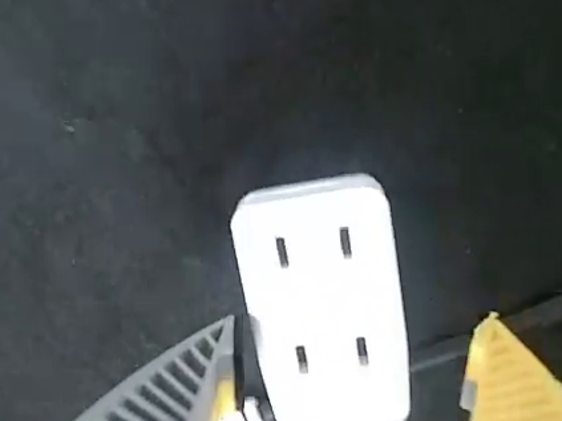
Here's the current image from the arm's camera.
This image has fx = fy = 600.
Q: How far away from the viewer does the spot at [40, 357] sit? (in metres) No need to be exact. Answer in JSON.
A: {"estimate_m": 0.14}
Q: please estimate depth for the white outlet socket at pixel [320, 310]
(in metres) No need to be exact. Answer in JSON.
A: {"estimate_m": 0.12}
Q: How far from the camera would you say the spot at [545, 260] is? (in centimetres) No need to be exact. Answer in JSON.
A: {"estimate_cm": 13}
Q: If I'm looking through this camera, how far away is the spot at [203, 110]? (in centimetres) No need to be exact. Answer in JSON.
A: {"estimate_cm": 13}
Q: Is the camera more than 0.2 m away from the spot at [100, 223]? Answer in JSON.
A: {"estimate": false}
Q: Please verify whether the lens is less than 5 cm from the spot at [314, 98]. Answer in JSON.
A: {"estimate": false}
